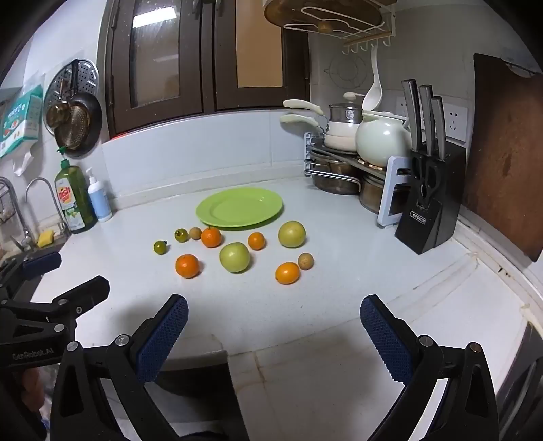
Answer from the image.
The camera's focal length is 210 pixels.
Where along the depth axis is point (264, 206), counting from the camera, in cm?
approx. 53.4 cm
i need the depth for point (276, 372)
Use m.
approx. 0.200 m
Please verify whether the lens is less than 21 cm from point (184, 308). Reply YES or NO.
YES
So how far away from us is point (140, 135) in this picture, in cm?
approx. 52.0 cm
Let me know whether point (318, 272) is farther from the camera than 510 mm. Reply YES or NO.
NO
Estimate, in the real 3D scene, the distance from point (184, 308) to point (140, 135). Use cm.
approx. 66.9 cm
